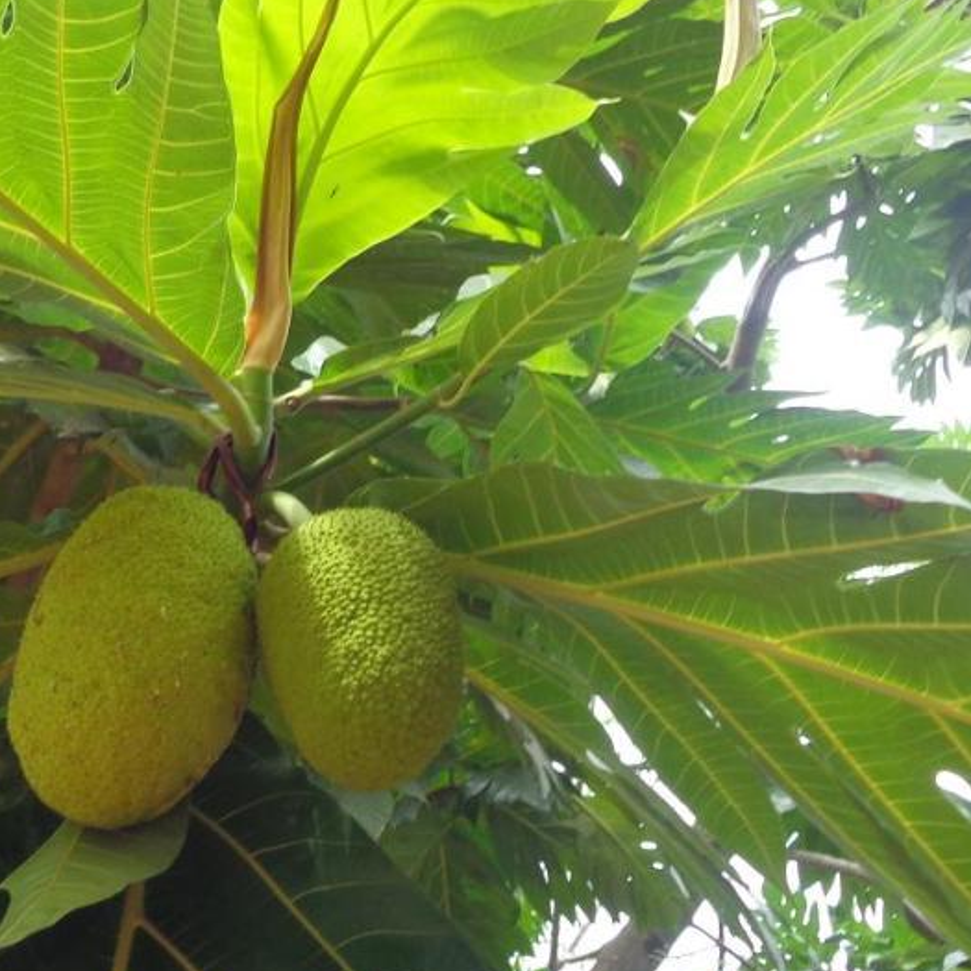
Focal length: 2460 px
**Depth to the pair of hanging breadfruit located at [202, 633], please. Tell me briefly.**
Depth: 1164 millimetres.

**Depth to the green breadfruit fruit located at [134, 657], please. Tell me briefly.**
Depth: 1148 millimetres.

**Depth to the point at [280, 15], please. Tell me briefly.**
Depth: 1215 millimetres.

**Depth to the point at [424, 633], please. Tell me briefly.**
Depth: 1150 millimetres.

